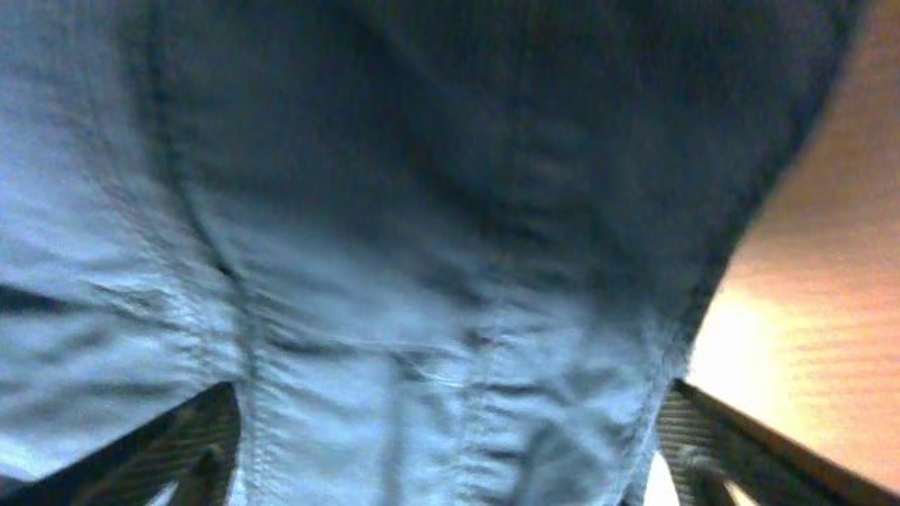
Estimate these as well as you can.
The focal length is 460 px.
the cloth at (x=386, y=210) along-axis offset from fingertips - 2.5 cm
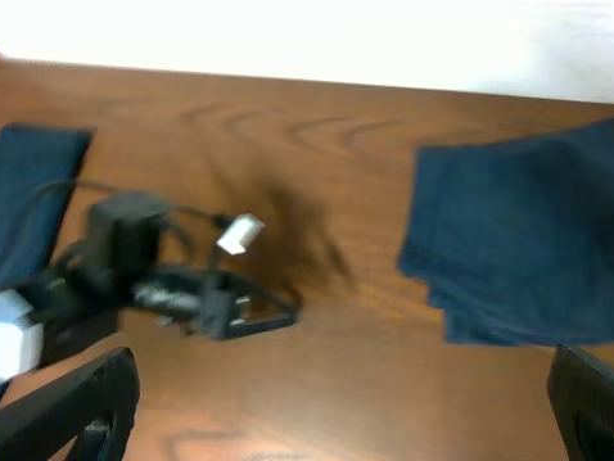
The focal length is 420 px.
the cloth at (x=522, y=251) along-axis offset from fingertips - 35.2 cm
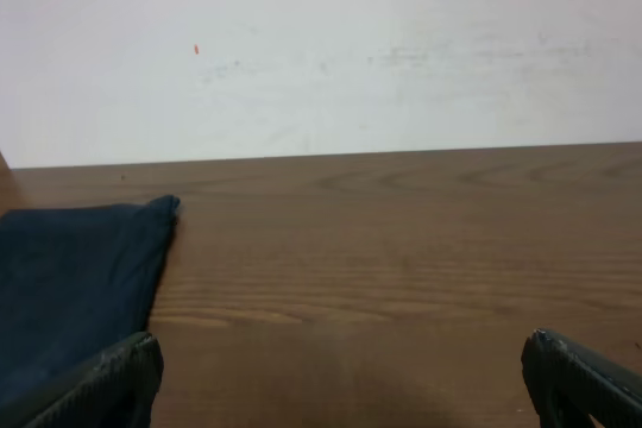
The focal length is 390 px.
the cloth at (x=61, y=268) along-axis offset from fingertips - 23.9 cm
